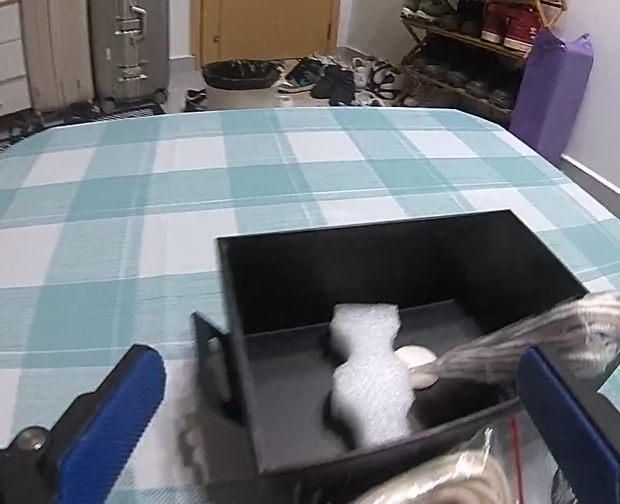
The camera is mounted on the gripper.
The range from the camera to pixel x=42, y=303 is 0.246 meters.
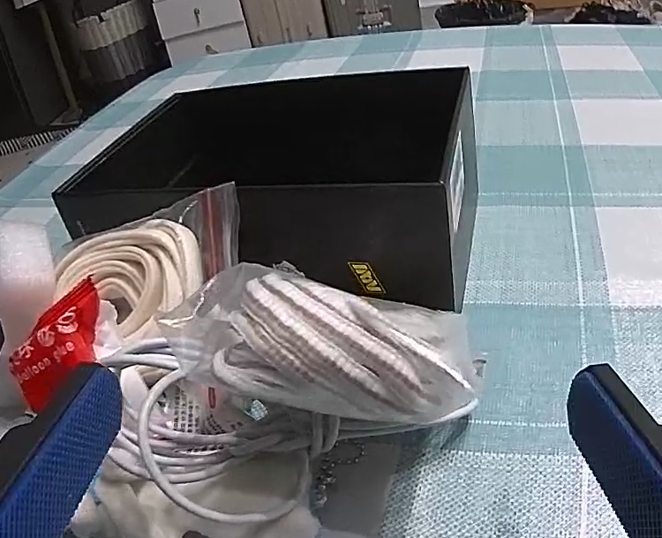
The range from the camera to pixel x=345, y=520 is 0.161 meters.
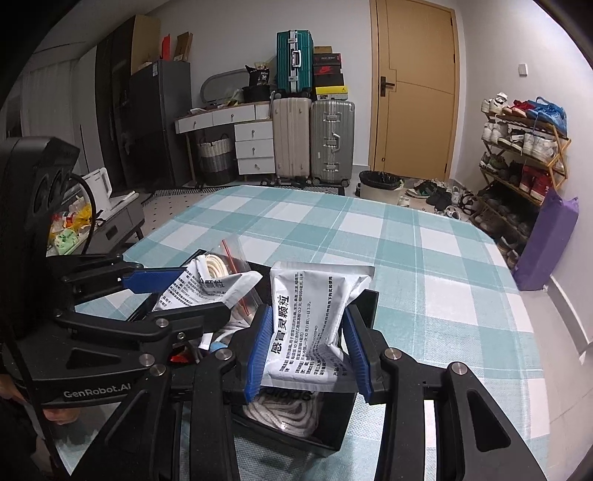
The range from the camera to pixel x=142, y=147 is 1.724 meters.
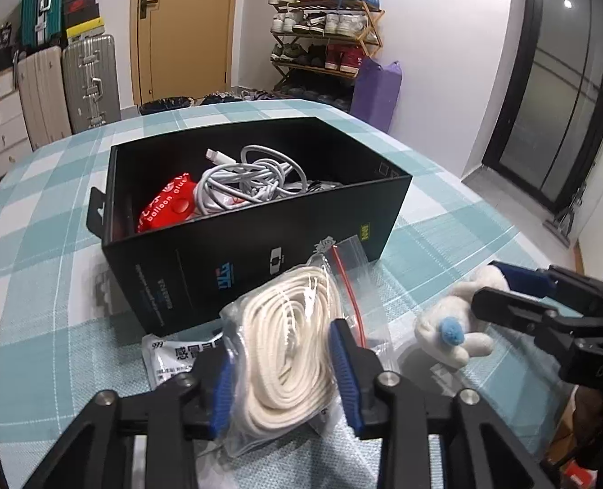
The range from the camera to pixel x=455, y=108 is 1.137 meters.
